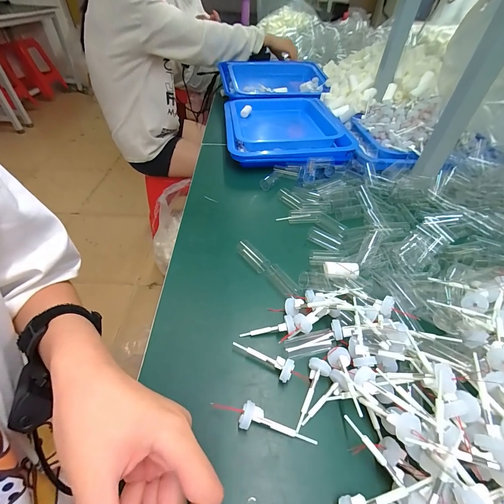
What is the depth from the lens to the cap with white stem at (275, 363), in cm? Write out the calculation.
Edge pixels: (232, 342), (286, 383)
Physical size across the line of sight ≈ 6.7 cm
Apparent size = sqrt((286 - 232)^2 + (383 - 342)^2) = 68 px
Focal length ≈ 260 px
Distance = focal length * physical size / apparent size = 260 * 6.7 / 68 = 25.6 cm
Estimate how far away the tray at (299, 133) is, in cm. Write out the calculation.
Edge pixels: (226, 145), (356, 139)
Physical size across the line of sight ≈ 30.2 cm
Apparent size = sqrt((356 - 226)^2 + (145 - 139)^2) = 130 px
Distance = focal length * physical size / apparent size = 260 * 30.2 / 130 = 60.4 cm
